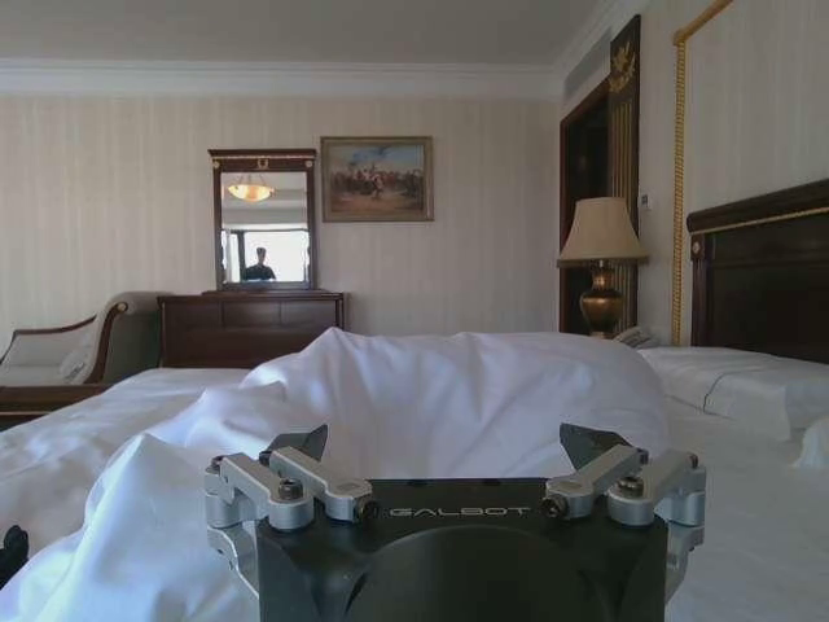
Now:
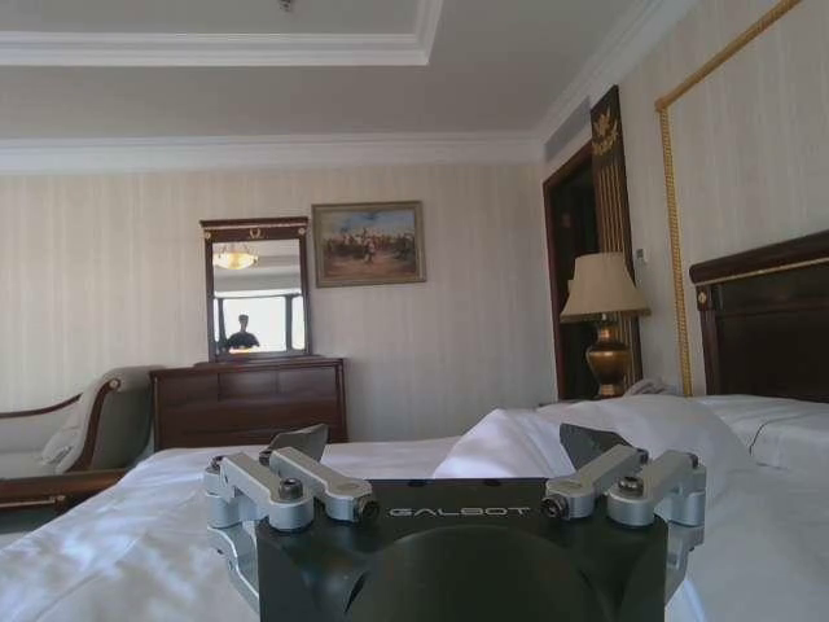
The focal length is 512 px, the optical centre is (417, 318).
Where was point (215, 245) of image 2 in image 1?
[226, 175]
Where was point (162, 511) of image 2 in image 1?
[123, 419]
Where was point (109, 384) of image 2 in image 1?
[117, 306]
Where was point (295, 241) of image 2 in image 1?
[303, 174]
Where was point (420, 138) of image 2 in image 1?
[434, 69]
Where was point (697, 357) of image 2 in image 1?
[688, 308]
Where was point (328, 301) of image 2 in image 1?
[334, 236]
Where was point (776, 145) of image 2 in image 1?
[787, 85]
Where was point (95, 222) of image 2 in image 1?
[106, 147]
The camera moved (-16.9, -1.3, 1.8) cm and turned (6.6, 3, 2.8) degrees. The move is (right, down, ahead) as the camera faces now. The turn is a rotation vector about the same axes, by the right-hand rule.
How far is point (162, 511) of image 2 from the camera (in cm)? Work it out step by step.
Match in image 1: (123, 419)
Lens distortion: small
With the camera's turn undone = (123, 419) rotated by (-6.6, -3, -2.8) degrees = (83, 503)
Disparity in x = 83 − 162 = -79 px
Pixels from centre = 83 − 417 = -334 px
Depth = (focal length × move right − pixels from centre × move ahead) / disparity = (512 × (-16.9) − (-334) × 1.8) / (-79) = (-8652.8 − (-601.2)) / (-79) = -8051.6 / (-79) = 101.9 cm
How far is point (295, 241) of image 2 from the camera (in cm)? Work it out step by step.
Match in image 1: (303, 174)
Lens distortion: small
With the camera's turn undone = (303, 174) rotated by (-6.6, -3, -2.8) degrees = (272, 241)
Disparity in x = 272 − 295 = -23 px
Pixels from centre = 272 − 417 = -145 px
Depth = (focal length × move right − pixels from centre × move ahead) / disparity = (512 × (-16.9) − (-145) × 1.8) / (-23) = (-8652.8 − (-261)) / (-23) = -8391.8 / (-23) = 364.9 cm
